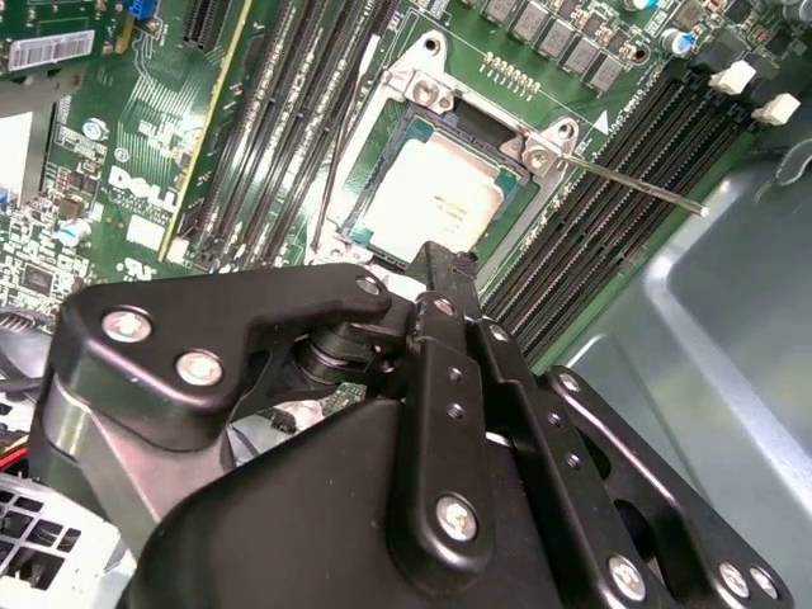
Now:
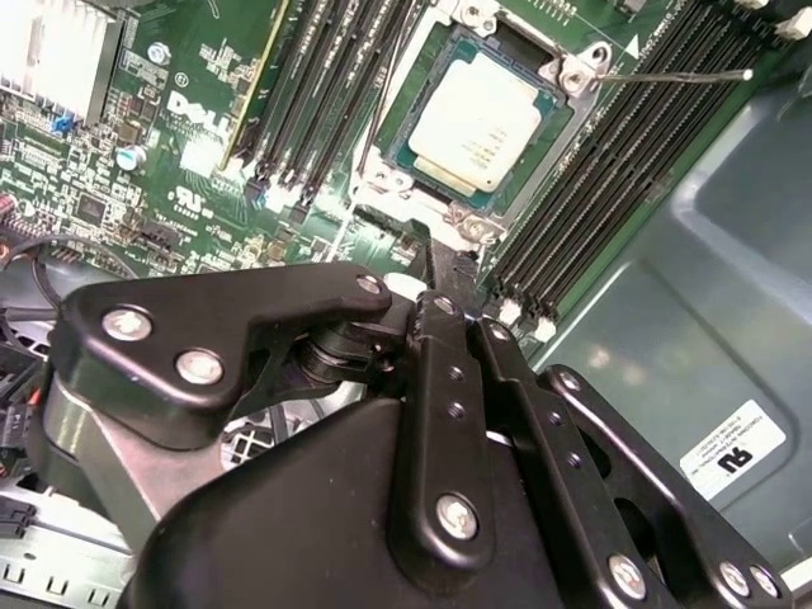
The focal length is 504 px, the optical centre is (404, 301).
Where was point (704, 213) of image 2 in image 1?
[674, 293]
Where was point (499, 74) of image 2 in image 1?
[456, 153]
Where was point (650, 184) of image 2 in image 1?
[621, 259]
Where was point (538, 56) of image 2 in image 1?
[500, 133]
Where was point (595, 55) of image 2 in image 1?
[562, 130]
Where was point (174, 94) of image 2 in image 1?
[115, 169]
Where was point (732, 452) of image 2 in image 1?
hidden
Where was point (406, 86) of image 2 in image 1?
[360, 162]
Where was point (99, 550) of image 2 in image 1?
out of view
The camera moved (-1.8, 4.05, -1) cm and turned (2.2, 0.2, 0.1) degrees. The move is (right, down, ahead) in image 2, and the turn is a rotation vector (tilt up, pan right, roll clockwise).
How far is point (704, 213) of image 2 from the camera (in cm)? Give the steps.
In image 1: (674, 293)
Lens distortion: small
With the camera's turn undone = (674, 293) rotated by (-2.2, -0.2, -0.1) degrees = (672, 312)
Parallax in y = 312 - 213 = 99 px
Pixels from centre = 312 - 301 = 11 px
Depth = (focal length * move down - pixels from centre * move ahead) / parallax = (504 * 4.05 - 11 * (-1)) / 99 = (2041.2 - (-11)) / 99 = 2052.2 / 99 = 20.7 cm
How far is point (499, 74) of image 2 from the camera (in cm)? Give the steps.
In image 1: (456, 153)
Lens distortion: small
With the camera's turn undone = (456, 153) rotated by (-2.2, -0.2, -0.1) degrees = (453, 174)
Parallax in y = 174 - 74 = 100 px
Pixels from centre = 174 - 301 = -127 px
Depth = (focal length * move down - pixels from centre * move ahead) / parallax = (504 * 4.05 - (-127) * (-1)) / 100 = (2041.2 - 127) / 100 = 1914.2 / 100 = 19.1 cm
